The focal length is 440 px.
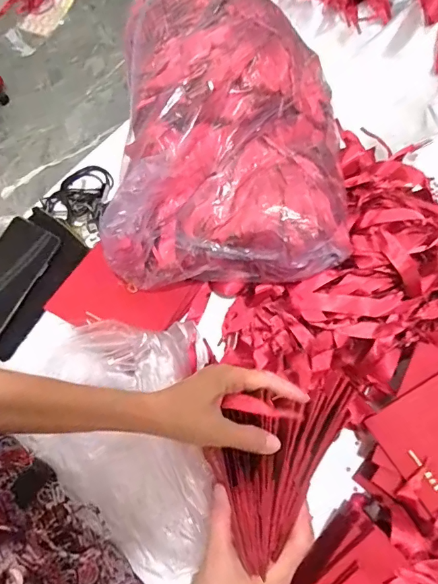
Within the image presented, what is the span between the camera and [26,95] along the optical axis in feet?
5.496

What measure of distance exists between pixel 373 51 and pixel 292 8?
0.476 feet

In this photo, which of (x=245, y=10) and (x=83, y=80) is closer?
(x=245, y=10)

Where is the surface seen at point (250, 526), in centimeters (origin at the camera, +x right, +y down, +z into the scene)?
(2.6, 20.0, 38.3)

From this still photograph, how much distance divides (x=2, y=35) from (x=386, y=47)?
1713 mm

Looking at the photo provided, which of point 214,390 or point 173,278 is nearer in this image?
point 214,390

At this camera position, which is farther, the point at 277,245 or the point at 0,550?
the point at 277,245

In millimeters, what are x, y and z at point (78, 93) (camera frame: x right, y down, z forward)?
(-539, -760, 1648)

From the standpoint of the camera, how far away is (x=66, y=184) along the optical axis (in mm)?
626

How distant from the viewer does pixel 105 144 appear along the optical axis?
0.656 metres

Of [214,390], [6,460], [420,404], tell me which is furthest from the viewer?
[420,404]

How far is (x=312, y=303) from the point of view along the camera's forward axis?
0.502 metres

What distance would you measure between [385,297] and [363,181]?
0.461ft

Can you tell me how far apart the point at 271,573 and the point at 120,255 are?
345mm

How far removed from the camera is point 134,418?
0.376 meters

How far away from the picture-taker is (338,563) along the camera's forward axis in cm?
42.3

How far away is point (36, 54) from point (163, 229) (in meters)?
1.602

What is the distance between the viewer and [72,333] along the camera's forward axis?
50.8cm

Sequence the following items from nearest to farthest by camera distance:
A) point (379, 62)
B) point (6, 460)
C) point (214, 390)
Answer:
point (214, 390)
point (6, 460)
point (379, 62)

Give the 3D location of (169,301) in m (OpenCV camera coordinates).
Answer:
(-0.063, 0.012, 0.553)

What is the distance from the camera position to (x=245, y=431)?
380 millimetres

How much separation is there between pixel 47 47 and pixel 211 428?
71.55 inches

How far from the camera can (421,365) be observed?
49.2 cm
